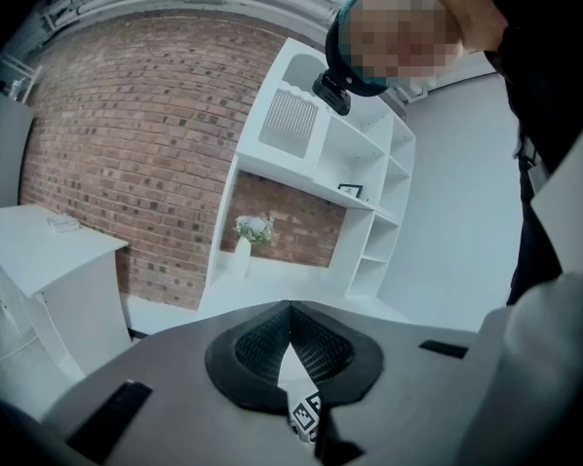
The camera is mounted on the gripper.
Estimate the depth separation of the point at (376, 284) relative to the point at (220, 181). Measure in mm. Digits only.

167

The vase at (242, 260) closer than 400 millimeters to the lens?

No

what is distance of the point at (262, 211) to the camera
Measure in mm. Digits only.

812

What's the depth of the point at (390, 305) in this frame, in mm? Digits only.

785

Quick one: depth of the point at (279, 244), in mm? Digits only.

889

